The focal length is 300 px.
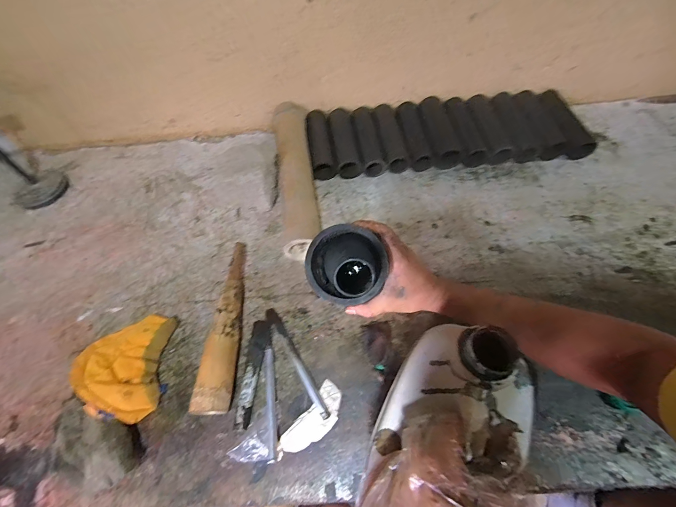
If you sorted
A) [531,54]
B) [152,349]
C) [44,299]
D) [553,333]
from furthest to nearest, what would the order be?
[531,54]
[44,299]
[152,349]
[553,333]

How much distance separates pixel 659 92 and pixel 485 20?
63.1cm

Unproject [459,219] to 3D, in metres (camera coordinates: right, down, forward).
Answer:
(0.242, -0.068, 0.602)

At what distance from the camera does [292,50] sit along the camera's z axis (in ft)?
2.035

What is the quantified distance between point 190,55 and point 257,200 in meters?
0.337

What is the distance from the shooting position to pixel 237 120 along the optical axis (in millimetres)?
739

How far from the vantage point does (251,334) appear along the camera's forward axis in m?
0.495

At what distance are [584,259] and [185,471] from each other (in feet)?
2.349

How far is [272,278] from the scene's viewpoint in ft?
1.831

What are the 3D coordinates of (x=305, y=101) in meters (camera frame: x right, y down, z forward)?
(-0.077, -0.355, 0.711)

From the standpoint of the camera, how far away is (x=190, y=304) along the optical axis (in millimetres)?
534

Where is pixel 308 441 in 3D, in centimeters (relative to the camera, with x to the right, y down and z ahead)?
(-4.0, 25.5, 41.1)

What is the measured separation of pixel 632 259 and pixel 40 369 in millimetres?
1022

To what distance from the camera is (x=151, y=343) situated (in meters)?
0.491

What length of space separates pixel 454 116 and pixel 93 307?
2.698 feet

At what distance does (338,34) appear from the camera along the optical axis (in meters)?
0.605

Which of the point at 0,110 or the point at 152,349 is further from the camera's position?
the point at 0,110

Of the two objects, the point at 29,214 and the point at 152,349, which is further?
the point at 29,214

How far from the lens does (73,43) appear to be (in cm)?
61.3

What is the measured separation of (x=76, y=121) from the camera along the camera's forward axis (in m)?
0.728

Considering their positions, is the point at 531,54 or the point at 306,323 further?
the point at 531,54

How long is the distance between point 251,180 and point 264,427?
0.416m

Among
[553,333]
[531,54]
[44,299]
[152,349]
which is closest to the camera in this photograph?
[553,333]
